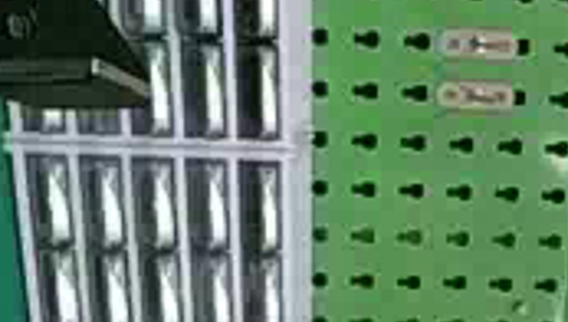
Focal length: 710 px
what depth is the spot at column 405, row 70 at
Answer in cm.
Approx. 79.4 centimeters
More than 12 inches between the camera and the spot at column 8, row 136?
Yep
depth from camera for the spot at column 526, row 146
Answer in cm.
Approx. 78.3 centimeters
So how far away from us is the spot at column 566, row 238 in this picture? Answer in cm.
Approx. 79.0 centimeters
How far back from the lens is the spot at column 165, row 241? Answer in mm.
Approx. 669 millimeters
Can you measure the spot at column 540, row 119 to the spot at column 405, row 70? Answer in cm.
Approx. 16.1 centimeters
